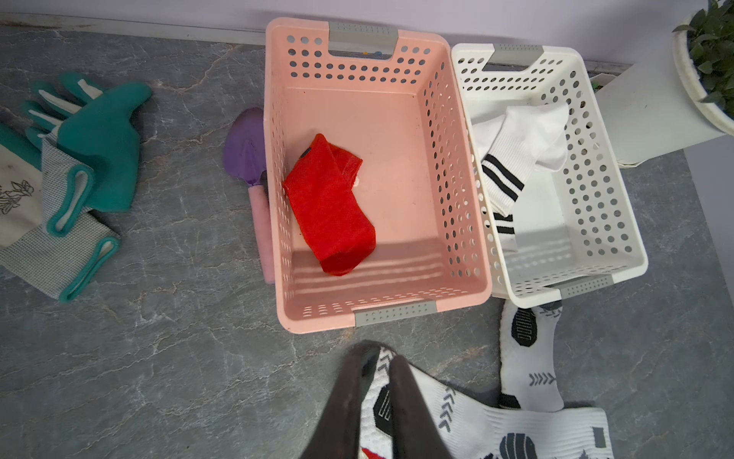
Operator: Lateral offset direction of the red sock at pixel (337,230) relative to the TCP: left or right?
Robot: left
Operator: What's the left-right and up-down distance between where the gripper is pointing and the purple trowel at pixel (246,166), in cm? Round it.
Robot: left 14cm and up 1cm
Operator: Is moving up or moving down in the wrist cam view what aims the gripper at the pink basket at pixel (383,107)?
Robot: up
